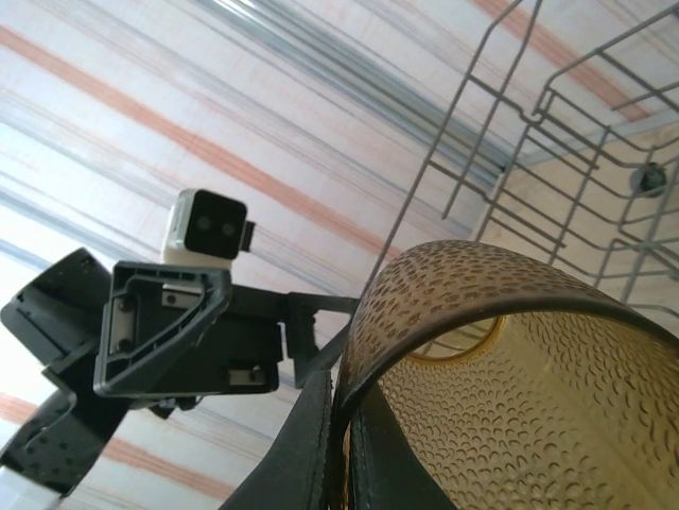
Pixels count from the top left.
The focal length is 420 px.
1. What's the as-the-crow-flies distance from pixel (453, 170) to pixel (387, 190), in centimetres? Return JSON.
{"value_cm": 14.2}
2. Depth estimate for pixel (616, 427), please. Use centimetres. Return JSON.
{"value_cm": 10.1}
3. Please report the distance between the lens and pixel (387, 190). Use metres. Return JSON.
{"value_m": 0.795}
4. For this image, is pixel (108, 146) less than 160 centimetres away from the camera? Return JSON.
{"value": true}
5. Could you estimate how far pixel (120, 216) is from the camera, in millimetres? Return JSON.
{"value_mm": 705}
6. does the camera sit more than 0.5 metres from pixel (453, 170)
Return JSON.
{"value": true}
